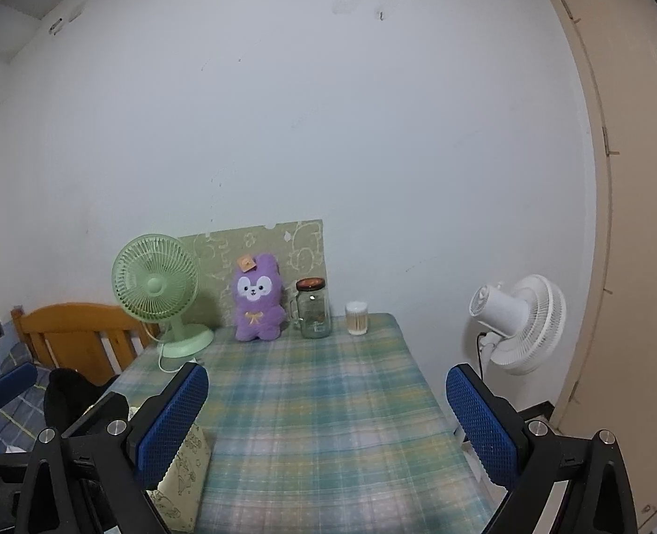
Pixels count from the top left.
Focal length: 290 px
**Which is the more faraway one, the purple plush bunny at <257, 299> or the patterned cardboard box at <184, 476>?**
purple plush bunny

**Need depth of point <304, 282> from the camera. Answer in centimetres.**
70.8

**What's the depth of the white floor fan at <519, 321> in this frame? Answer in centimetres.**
63.5

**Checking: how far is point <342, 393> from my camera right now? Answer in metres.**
0.494

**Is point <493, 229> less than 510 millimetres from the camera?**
No.

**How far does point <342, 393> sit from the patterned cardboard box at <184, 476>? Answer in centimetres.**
31.8

